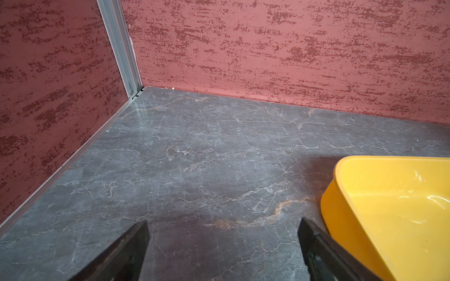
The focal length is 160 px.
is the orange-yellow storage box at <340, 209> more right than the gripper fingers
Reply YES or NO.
YES
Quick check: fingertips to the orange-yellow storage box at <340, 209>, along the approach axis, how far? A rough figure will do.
~6 centimetres
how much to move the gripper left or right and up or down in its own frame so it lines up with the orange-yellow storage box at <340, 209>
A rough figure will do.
right by 12 centimetres, down by 5 centimetres
